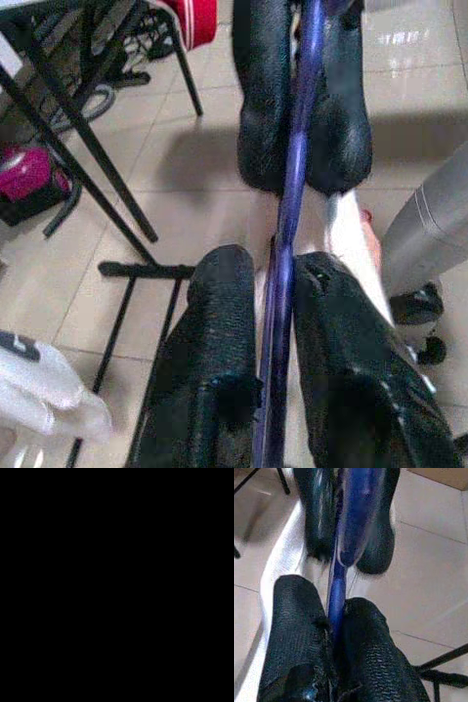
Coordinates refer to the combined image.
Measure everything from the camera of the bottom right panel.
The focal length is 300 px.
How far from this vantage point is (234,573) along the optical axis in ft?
3.186

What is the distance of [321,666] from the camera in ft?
0.197

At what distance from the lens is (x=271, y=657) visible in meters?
0.064

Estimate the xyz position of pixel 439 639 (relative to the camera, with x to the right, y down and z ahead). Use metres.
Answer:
(0.306, 0.192, 1.094)

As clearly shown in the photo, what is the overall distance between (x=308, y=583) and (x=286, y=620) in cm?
1.8

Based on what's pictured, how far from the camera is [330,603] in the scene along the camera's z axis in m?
0.086

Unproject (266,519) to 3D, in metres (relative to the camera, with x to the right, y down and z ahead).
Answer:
(-0.332, -0.260, 1.130)

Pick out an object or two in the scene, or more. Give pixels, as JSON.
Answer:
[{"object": "hanger", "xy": [362, 480]}]

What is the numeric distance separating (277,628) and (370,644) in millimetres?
23

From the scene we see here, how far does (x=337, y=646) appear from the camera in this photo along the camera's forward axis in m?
0.077

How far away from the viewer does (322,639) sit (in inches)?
2.60

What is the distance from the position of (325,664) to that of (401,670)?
16 mm

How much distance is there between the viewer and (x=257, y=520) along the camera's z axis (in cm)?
111.1

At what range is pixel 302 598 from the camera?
7.8 centimetres
